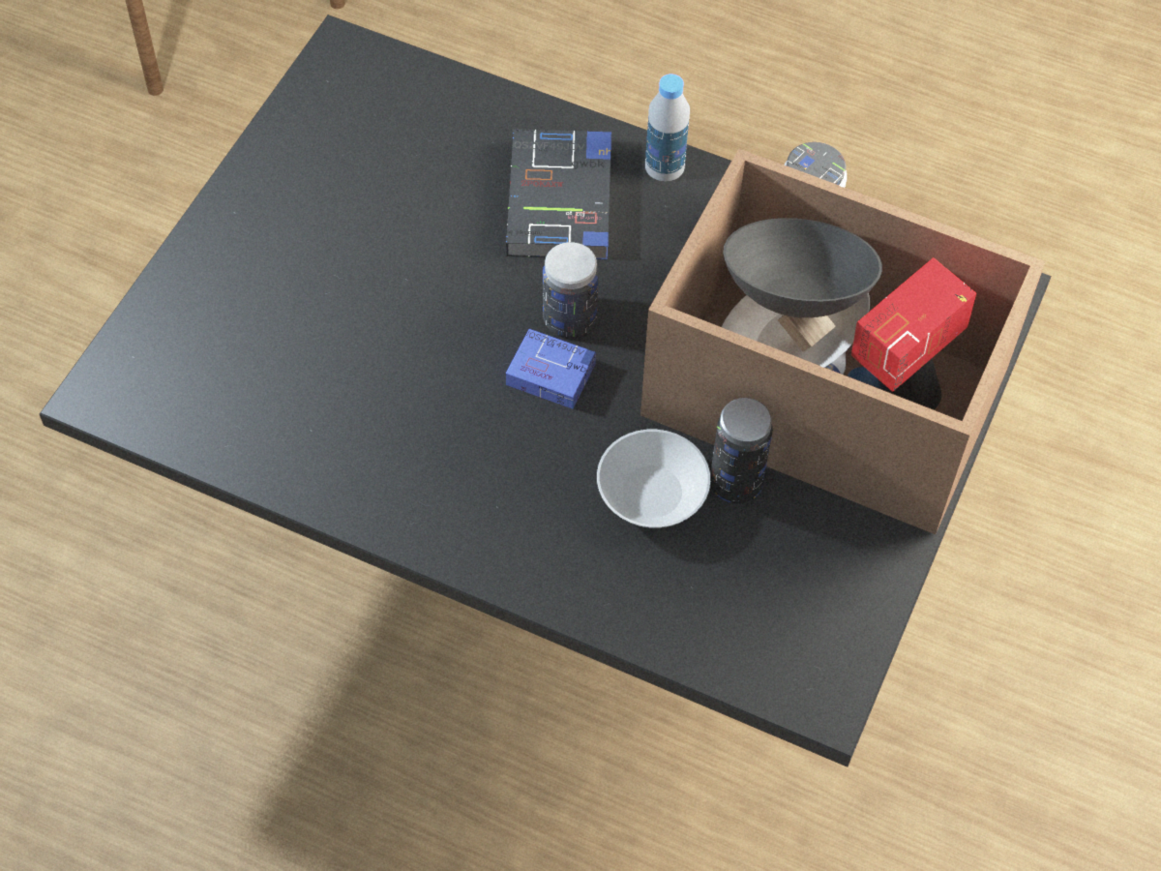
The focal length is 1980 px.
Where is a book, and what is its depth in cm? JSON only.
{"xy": [558, 192], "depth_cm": 255.0}
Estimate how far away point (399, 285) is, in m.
2.502
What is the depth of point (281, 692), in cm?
294.4
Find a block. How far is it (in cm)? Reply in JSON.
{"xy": [806, 329], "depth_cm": 229.3}
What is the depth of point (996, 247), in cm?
227.3
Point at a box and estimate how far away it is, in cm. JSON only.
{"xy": [912, 324], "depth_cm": 220.2}
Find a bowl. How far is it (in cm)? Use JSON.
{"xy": [653, 478], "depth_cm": 235.4}
